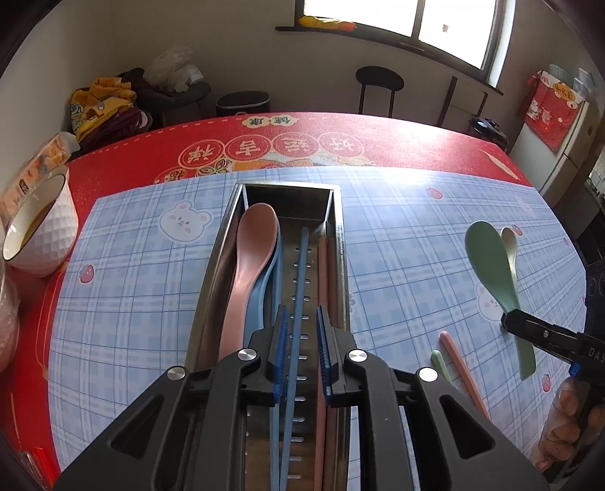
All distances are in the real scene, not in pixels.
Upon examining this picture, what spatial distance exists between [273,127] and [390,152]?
0.199m

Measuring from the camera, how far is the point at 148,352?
0.146 metres

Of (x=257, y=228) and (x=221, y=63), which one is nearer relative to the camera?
(x=257, y=228)

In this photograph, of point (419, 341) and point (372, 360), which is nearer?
point (372, 360)

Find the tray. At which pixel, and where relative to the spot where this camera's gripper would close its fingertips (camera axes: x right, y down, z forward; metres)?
(338, 241), offset (0.028, -0.042, 0.040)

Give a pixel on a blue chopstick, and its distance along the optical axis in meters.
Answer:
[298, 286], 0.188 meters

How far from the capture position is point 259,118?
38.2cm

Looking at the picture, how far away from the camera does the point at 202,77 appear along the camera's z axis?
0.634 metres

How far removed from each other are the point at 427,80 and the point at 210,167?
1340 mm

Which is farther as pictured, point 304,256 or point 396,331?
point 304,256

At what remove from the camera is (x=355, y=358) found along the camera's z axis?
2.98 inches

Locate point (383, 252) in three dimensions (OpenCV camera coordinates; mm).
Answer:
(80, 1, 218)

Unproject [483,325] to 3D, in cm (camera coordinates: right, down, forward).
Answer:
(18.4, 7.5, 17.2)

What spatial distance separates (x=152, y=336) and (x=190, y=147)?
0.296 metres

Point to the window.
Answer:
[397, 14]

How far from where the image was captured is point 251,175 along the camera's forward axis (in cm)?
27.5

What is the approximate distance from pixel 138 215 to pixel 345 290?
9.76 inches

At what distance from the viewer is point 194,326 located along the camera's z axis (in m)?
0.127

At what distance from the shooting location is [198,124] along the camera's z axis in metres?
0.371

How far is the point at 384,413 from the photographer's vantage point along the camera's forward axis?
1.94 inches
